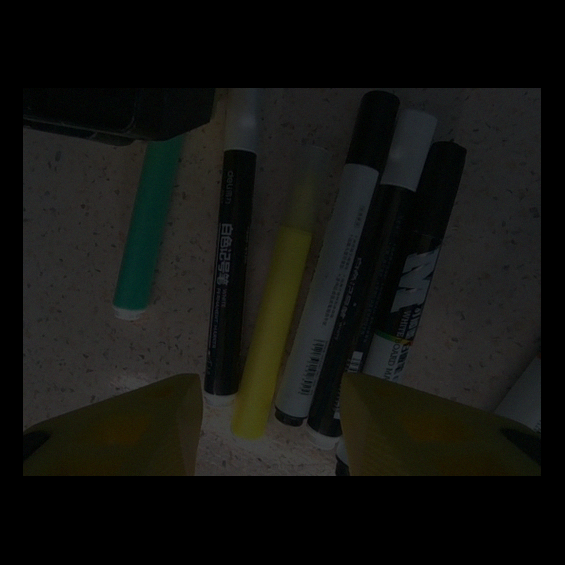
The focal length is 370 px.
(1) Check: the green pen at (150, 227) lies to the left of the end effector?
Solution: Yes
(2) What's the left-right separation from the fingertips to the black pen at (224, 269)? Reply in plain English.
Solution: Compared with the fingertips, the black pen at (224, 269) sits off to the side by 1.9 cm left.
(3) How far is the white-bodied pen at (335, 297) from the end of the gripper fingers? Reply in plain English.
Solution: The white-bodied pen at (335, 297) is located 6.8 cm from the end effector's fingertips.
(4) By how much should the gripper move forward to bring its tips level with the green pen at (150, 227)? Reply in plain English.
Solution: The approach depth from the fingertips to the green pen at (150, 227) is about 8.9 cm.
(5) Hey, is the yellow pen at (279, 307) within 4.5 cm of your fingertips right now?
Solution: No
